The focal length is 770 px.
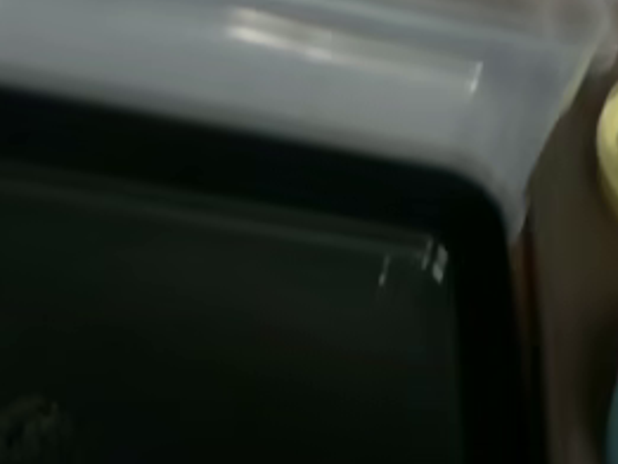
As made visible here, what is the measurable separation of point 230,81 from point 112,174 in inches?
2.40

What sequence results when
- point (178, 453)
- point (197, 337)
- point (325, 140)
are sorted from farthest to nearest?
point (325, 140), point (197, 337), point (178, 453)

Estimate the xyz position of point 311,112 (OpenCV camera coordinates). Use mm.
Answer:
(2, -48, 309)

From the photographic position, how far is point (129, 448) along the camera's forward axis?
0.25 m

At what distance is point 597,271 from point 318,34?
164 mm

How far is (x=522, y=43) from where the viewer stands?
0.877ft

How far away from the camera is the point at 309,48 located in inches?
11.23

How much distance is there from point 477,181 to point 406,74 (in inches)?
2.01

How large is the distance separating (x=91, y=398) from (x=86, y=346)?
2.0cm

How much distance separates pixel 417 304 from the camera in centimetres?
30.6

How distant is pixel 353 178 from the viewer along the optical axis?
312 millimetres

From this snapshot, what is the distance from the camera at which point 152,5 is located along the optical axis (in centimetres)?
28.1

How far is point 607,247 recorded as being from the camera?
0.34 meters

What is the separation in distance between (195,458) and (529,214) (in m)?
0.19

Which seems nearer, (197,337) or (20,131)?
(197,337)

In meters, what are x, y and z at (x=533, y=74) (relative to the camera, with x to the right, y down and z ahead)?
(0.086, -0.060, 0.281)

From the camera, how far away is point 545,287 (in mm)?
321

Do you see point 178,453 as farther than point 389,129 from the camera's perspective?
No

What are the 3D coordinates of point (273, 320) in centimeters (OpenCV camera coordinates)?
(-1.2, 3.2, 29.1)

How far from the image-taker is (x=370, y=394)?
0.899 ft

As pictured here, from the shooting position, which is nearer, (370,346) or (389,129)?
(370,346)

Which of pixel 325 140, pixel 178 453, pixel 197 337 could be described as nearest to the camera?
pixel 178 453

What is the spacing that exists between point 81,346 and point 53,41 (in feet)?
0.38
